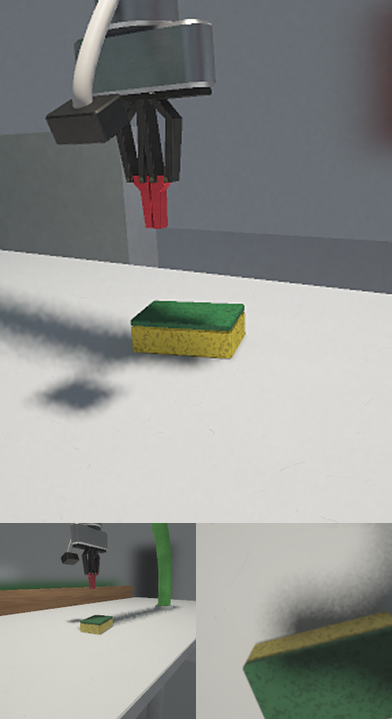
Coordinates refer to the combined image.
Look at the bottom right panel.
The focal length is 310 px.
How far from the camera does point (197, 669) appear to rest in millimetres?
242

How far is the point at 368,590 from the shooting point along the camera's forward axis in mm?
207

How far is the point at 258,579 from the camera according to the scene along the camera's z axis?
0.213 meters

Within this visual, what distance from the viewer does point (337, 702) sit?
20.1 cm

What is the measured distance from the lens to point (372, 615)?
0.209m

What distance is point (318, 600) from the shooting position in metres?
0.213

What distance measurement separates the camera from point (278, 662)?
0.195 meters

